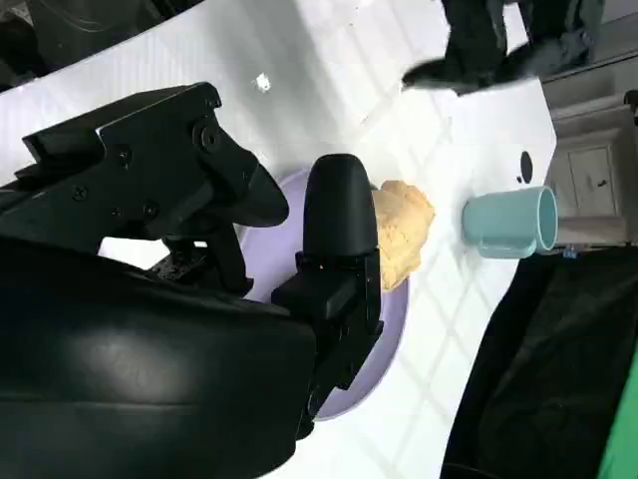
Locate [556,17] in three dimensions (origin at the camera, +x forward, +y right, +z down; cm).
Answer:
(21.3, 13.1, -12.5)

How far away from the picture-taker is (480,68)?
0.730 ft

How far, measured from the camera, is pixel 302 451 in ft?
0.98

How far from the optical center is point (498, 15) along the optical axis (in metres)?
0.20

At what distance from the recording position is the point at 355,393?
1.043ft

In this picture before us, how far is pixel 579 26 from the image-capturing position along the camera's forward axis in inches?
8.52

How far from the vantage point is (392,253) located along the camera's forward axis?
0.30m

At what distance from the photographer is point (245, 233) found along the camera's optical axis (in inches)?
10.22

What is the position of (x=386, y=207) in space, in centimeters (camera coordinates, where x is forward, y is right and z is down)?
(31.6, 5.4, -2.9)

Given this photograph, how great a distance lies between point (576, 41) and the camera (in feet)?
0.72

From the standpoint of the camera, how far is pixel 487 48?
0.21 m
